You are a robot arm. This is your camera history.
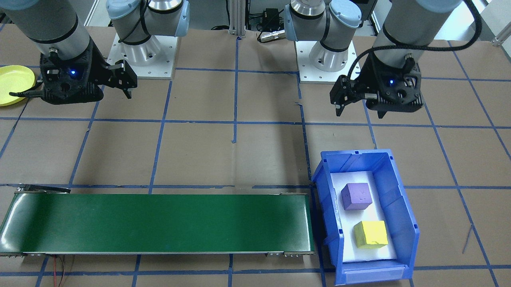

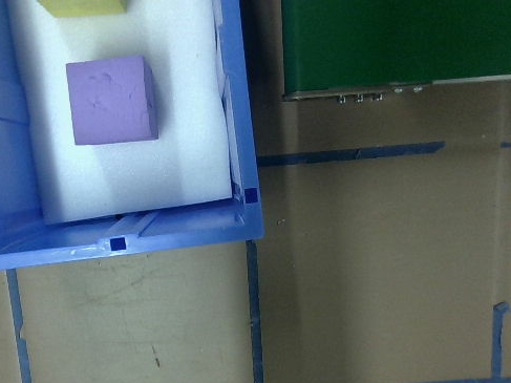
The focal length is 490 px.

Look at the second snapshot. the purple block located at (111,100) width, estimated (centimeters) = 6
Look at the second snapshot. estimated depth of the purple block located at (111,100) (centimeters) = 37
